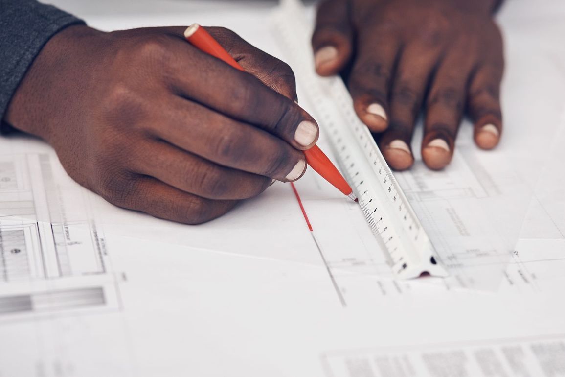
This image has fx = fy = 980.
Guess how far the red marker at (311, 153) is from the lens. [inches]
20.1 in.
